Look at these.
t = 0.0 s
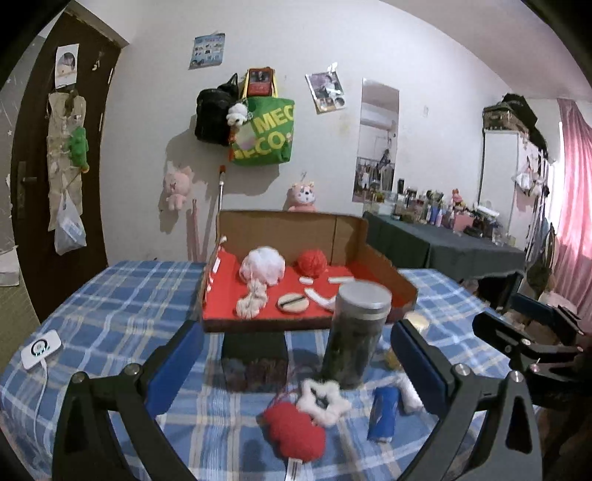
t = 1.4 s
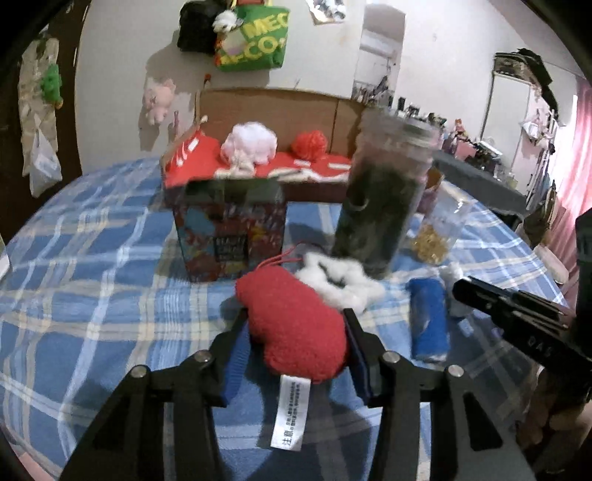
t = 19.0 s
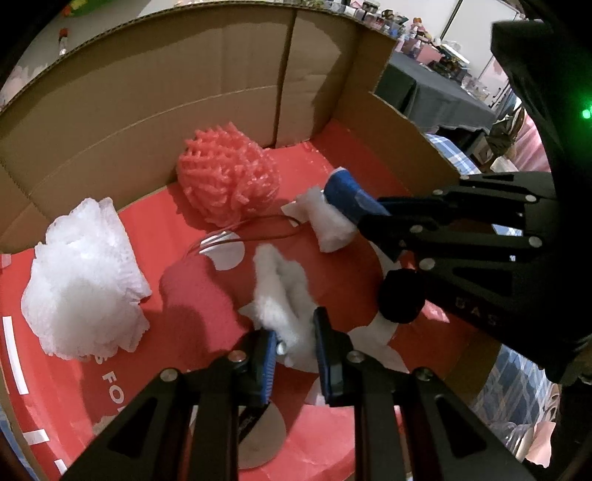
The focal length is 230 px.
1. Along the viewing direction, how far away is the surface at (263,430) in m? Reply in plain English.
The camera is 0.096 m from the surface at (263,430).
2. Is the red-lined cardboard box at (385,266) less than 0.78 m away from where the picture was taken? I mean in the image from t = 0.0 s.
Yes.
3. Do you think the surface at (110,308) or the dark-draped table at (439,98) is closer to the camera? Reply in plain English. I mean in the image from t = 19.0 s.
The surface at (110,308) is the nearer one.
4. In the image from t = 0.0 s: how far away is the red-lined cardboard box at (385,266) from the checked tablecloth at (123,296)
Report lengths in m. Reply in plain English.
Close to 0.553 m.
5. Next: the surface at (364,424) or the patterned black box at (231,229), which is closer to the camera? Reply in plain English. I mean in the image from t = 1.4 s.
The surface at (364,424), I think.
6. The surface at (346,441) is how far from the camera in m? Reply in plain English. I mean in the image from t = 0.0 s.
Close to 0.171 m.
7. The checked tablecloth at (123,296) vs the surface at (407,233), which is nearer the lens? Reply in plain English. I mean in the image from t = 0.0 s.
It looks like the checked tablecloth at (123,296) is nearer.
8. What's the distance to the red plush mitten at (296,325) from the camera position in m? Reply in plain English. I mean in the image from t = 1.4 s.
Estimated at 0.094 m.
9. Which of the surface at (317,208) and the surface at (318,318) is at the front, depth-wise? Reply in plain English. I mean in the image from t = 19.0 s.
The surface at (318,318) is closest.
